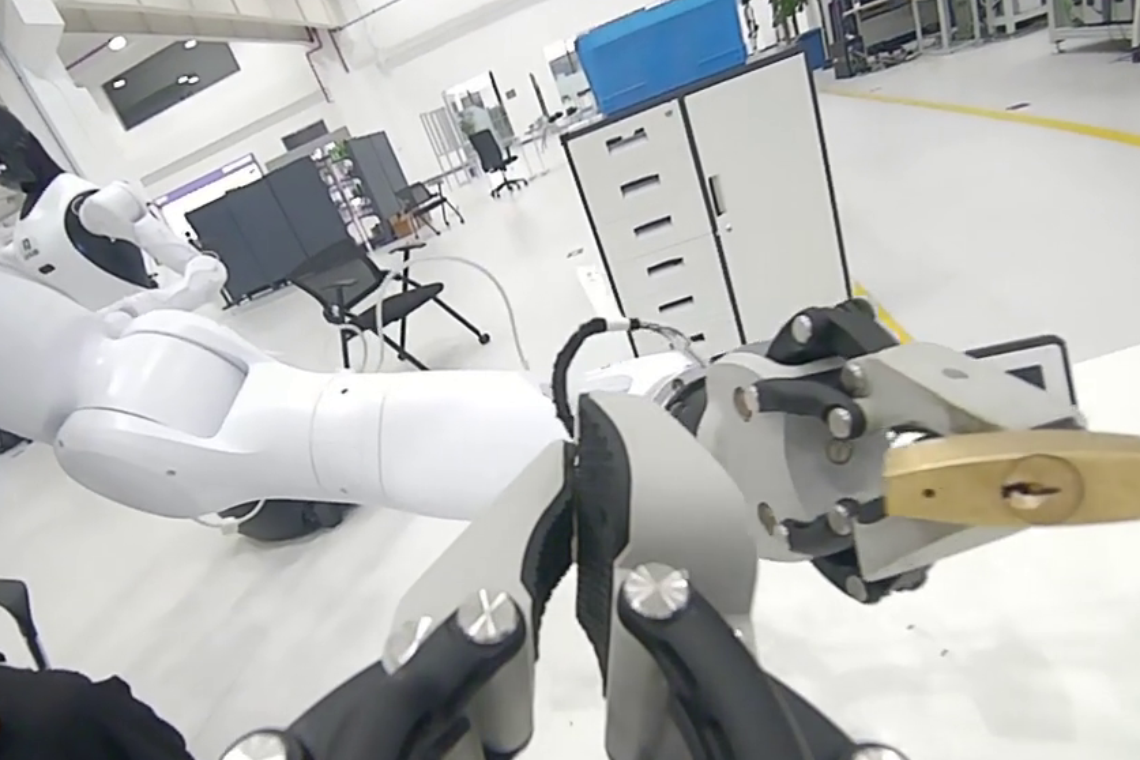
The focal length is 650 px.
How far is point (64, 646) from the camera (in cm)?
239.2
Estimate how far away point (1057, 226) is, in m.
2.477
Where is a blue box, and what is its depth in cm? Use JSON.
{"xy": [677, 42], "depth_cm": 164.5}
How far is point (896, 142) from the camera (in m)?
4.255
